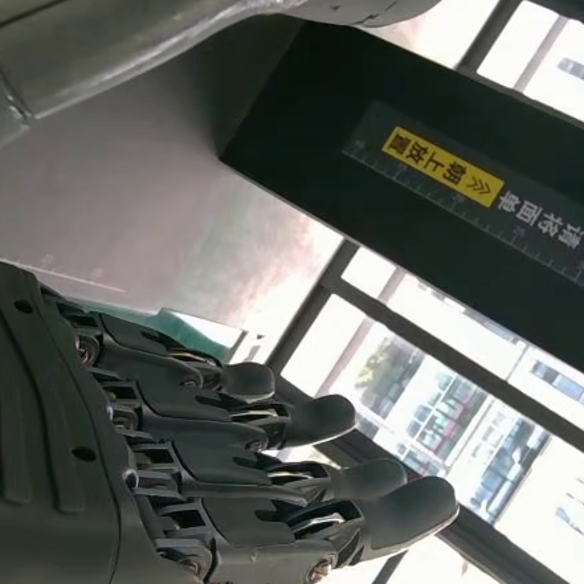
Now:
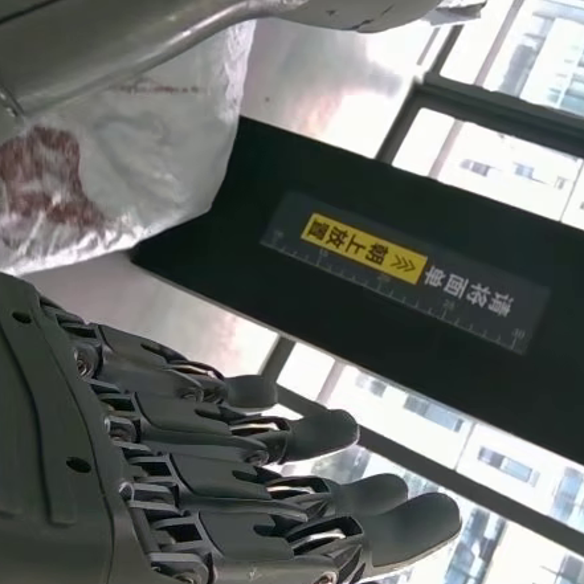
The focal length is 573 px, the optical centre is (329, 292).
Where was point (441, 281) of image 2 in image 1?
[515, 207]
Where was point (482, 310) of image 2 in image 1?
[552, 240]
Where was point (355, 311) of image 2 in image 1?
[426, 228]
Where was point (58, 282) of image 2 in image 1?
[150, 176]
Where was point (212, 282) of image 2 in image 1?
[291, 186]
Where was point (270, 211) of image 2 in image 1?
[352, 119]
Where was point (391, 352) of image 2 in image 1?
[456, 271]
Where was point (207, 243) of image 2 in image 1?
[288, 147]
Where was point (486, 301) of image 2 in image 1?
[557, 231]
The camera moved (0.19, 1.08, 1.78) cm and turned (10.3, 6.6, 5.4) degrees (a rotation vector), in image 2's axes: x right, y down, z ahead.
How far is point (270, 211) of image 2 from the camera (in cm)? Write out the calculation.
Match in image 1: (352, 119)
Lens distortion: small
Without the rotation = (352, 119) rotated by (-10.3, -6.6, -5.4) degrees = (275, 228)
Shift in y = 228 - 211 = 17 px
Pixels from centre = 228 - 292 = -64 px
Depth = (focal length × move down - pixels from centre × move ahead) / shift = (573 × 1.08 - (-64) × 1.78) / 17 = (618.84 - (-113.92)) / 17 = 732.76 / 17 = 43.1 cm
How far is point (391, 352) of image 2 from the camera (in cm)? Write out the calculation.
Match in image 1: (456, 271)
Lens distortion: small
Without the rotation = (456, 271) rotated by (-10.3, -6.6, -5.4) degrees = (391, 365)
Shift in y = 365 - 352 = 13 px
Pixels from centre = 365 - 292 = 73 px
Depth = (focal length × move down - pixels from centre × move ahead) / shift = (573 × 1.08 - 73 × 1.78) / 13 = (618.84 - 129.94) / 13 = 488.9 / 13 = 37.6 cm
